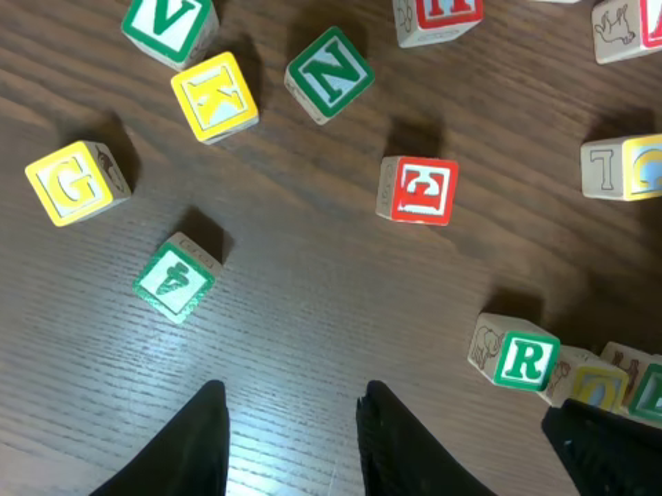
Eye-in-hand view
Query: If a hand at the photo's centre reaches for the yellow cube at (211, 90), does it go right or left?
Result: left
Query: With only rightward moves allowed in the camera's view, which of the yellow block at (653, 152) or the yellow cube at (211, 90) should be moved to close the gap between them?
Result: the yellow cube
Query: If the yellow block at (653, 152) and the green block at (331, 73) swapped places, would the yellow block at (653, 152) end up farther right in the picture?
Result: no
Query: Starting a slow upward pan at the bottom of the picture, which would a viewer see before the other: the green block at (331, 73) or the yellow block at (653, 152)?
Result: the yellow block
